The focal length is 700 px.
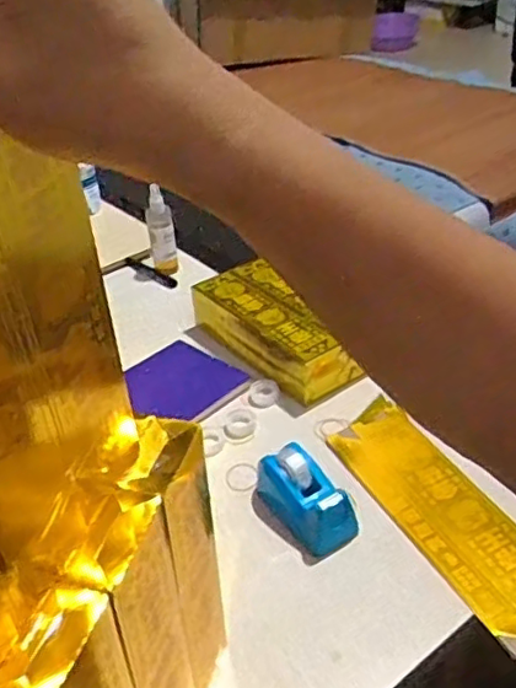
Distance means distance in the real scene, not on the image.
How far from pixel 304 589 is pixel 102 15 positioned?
0.578 m

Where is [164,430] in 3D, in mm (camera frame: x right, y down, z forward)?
(-63, 58, 466)

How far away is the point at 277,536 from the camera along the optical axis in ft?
2.327

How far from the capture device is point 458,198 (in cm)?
152.7

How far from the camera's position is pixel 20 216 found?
0.309 metres

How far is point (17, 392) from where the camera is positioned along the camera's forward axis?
1.083ft

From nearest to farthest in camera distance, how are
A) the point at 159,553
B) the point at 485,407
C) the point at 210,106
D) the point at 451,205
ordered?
the point at 210,106, the point at 485,407, the point at 159,553, the point at 451,205

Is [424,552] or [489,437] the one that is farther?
[424,552]

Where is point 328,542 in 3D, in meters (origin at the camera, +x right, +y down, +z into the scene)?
(0.069, 0.193, 0.681)

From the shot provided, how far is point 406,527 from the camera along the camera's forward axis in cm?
70.6

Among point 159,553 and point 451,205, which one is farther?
point 451,205

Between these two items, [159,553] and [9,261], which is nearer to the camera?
[9,261]

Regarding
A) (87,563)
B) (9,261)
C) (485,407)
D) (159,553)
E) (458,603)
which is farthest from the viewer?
(458,603)

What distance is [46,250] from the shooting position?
32.2cm

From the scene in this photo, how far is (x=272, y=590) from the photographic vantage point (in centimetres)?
66.2

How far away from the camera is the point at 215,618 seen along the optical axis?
56.5cm

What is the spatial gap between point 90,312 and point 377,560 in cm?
44.4

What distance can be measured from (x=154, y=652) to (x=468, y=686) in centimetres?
65.8

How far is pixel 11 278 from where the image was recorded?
31.6cm

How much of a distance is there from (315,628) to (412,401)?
40.7 cm

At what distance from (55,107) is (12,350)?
0.150 meters

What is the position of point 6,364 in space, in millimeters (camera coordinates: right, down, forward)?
(-117, 9, 323)

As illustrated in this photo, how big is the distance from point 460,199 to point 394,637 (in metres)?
1.120
